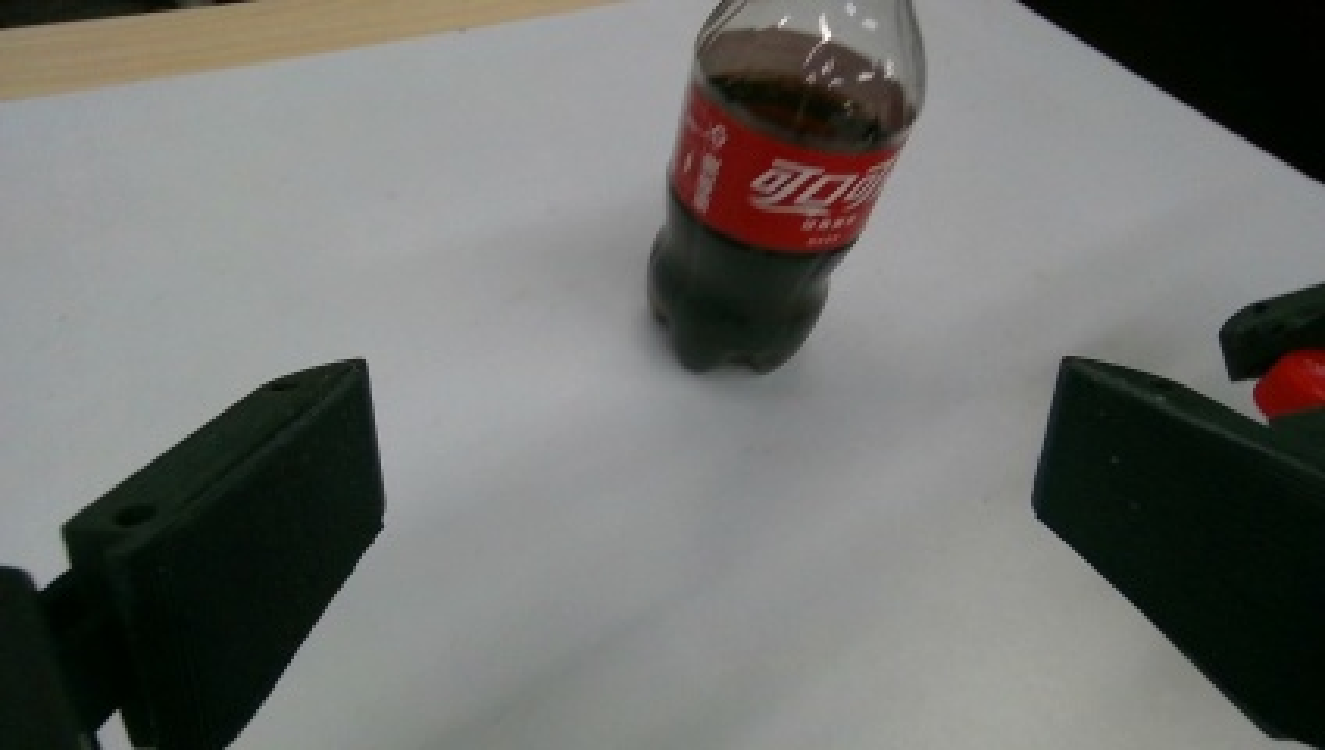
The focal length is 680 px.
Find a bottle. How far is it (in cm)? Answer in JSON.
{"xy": [807, 70], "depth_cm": 16.0}
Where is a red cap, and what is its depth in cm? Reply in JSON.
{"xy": [1289, 389], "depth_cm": 17.7}
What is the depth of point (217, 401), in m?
0.204
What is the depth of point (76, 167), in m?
0.251
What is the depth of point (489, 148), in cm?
29.5
